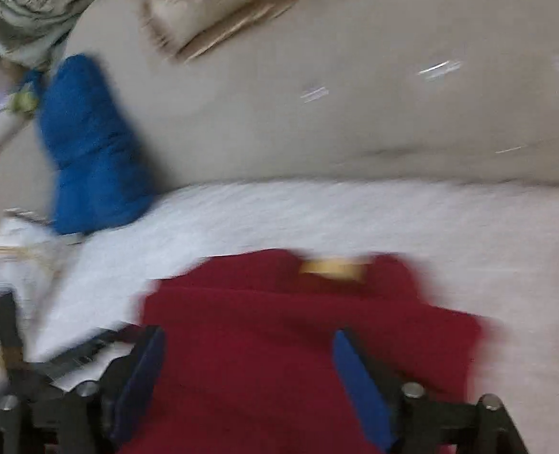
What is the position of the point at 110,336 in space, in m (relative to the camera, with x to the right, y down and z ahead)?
(-0.161, 0.104, 0.233)

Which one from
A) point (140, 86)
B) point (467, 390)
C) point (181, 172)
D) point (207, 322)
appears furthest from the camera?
point (181, 172)

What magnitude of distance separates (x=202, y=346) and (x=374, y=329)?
15.6cm

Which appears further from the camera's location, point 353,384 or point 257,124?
point 257,124

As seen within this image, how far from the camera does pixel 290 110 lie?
1.195ft

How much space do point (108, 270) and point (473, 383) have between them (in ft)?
1.920

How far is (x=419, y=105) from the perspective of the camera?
0.879ft

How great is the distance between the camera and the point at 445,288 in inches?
8.34

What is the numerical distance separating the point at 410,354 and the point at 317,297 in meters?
0.087

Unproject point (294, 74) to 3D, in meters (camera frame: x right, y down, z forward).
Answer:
(0.022, -0.187, 0.326)

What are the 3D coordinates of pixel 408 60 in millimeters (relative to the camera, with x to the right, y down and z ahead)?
(133, -170, 242)

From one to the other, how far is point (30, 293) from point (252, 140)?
65.6 cm

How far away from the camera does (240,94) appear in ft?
1.276

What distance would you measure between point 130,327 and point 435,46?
0.419m

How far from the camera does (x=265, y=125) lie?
1.324 ft

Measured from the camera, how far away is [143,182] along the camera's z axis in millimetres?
602

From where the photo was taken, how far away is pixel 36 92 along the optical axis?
25.90 inches

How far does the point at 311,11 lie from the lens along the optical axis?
26.3 centimetres

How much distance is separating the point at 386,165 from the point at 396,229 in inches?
4.03

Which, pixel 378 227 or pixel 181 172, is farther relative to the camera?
pixel 181 172

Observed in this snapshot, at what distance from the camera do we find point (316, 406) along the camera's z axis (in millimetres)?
177

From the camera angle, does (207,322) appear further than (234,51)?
No

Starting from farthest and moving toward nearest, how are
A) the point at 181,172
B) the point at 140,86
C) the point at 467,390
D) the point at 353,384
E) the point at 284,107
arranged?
1. the point at 181,172
2. the point at 140,86
3. the point at 284,107
4. the point at 467,390
5. the point at 353,384
